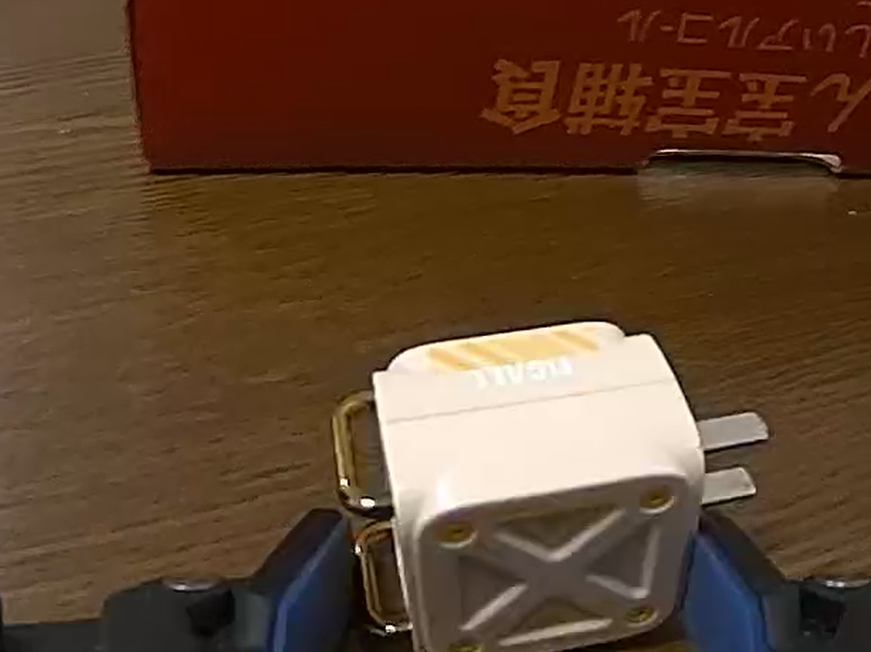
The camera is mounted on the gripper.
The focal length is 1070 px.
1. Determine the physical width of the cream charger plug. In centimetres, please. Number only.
4.1
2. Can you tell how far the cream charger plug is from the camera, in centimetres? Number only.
12.9
